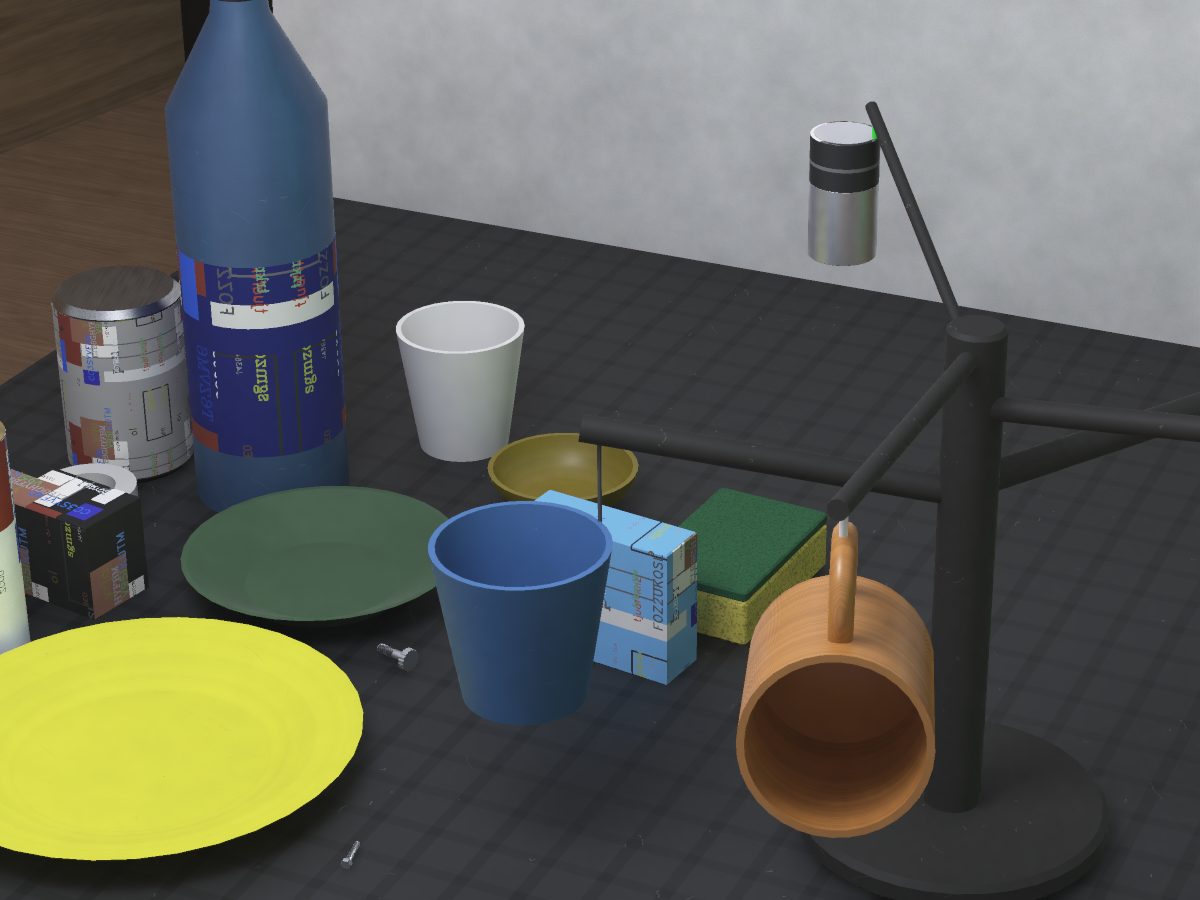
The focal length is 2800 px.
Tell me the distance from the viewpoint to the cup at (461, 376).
161 cm
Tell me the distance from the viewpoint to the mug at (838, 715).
113 cm
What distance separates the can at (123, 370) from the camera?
159 cm
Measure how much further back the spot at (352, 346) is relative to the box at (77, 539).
33 cm
